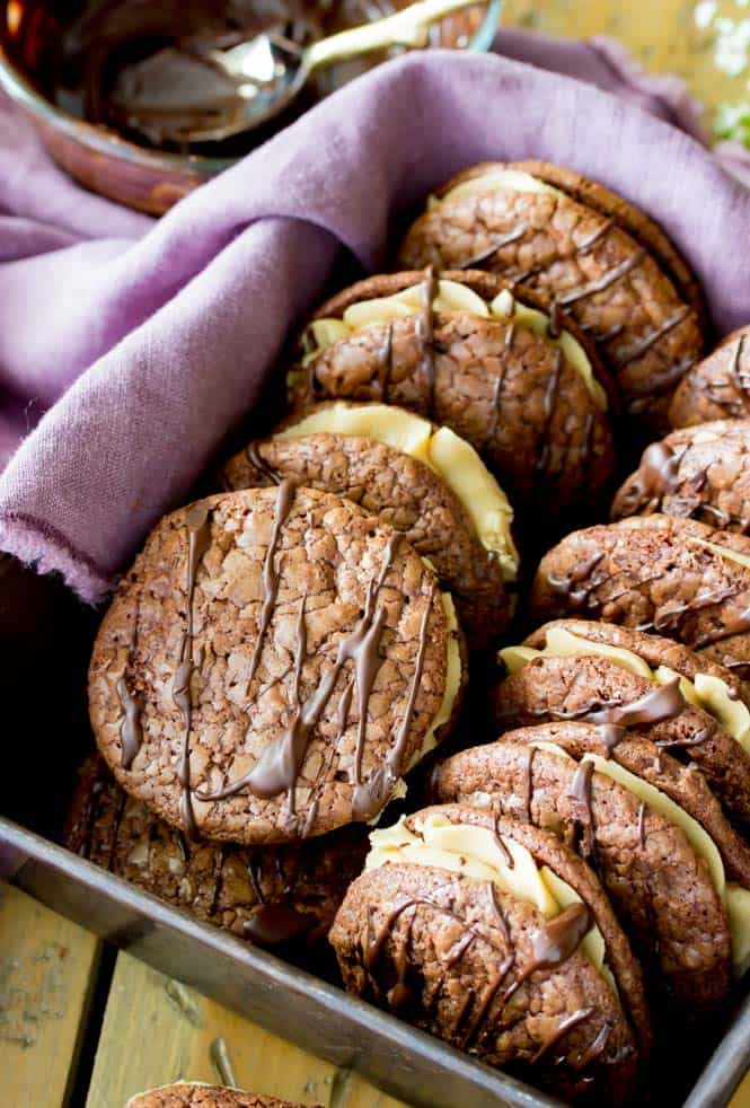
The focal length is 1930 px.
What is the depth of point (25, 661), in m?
0.41
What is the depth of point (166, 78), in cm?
52.3
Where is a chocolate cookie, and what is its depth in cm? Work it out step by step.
Pixel: (272, 668)
Edge pixels: (106, 756), (434, 577)
Size in pixels = √((434 - 106)² + (756 - 577)²) = 374 px
Real size ≈ 7.5 cm
Depth = focal length · real size / size in pixels = 1930 · 7.5 / 374 = 38.7 cm
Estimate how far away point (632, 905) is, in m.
0.36
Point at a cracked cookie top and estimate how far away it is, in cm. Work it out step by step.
Pixel: (574, 266)
Edge pixels: (450, 181), (700, 352)
Size in pixels = √((700 - 450)² + (352 - 181)²) = 303 px
Real size ≈ 7.0 cm
Depth = focal length · real size / size in pixels = 1930 · 7.0 / 303 = 44.6 cm
